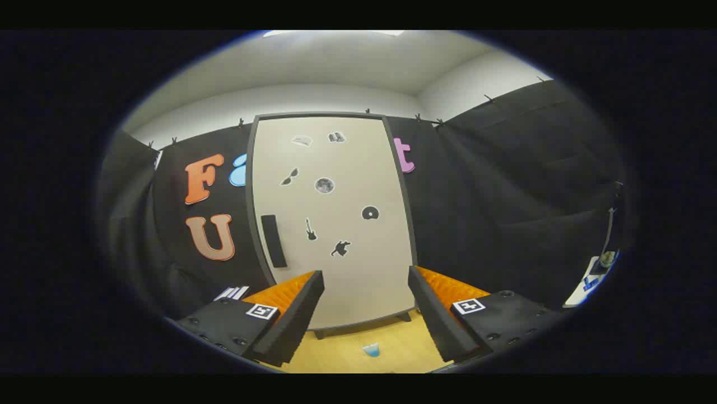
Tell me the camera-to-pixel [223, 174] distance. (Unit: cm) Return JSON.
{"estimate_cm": 90.1}
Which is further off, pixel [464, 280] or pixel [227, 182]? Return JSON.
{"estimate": "pixel [464, 280]"}
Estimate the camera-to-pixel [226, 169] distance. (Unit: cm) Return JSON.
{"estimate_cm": 91.0}
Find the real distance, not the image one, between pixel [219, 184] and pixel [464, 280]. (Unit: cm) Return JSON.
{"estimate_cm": 180.1}
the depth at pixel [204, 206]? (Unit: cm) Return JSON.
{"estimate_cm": 82.7}
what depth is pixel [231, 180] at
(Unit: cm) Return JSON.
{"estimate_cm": 91.1}
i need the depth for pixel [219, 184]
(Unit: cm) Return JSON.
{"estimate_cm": 88.2}
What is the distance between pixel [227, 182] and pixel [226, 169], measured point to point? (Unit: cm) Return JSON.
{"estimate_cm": 10.5}
